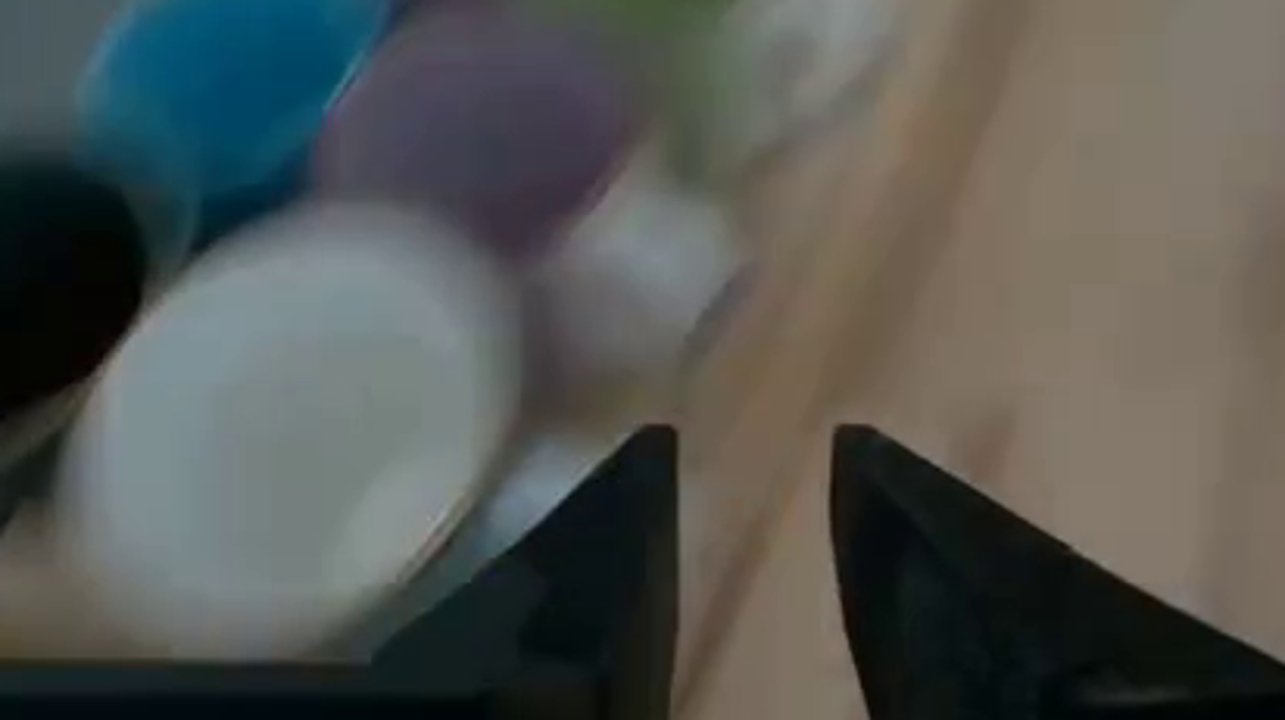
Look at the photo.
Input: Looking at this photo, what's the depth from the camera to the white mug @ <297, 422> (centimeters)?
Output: Looks like 20 cm.
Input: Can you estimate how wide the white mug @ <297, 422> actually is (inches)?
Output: It's about 4 in across.
